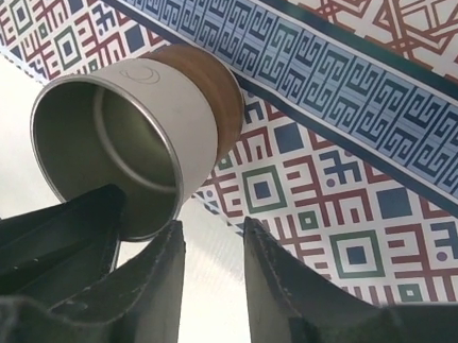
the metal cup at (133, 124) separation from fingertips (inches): 3.6
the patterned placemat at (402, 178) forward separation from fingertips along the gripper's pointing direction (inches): 1.7
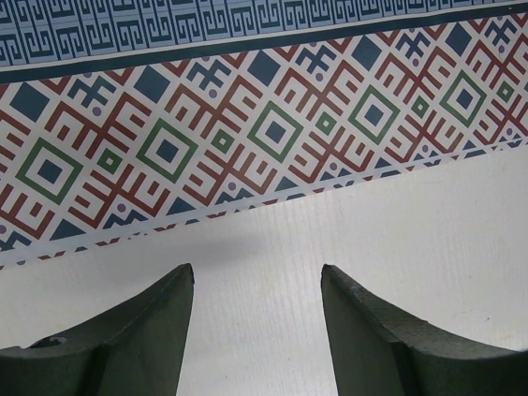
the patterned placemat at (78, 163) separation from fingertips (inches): 4.6
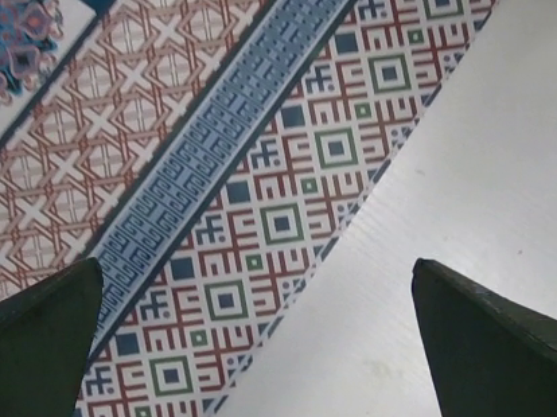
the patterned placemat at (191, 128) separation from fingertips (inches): 8.6
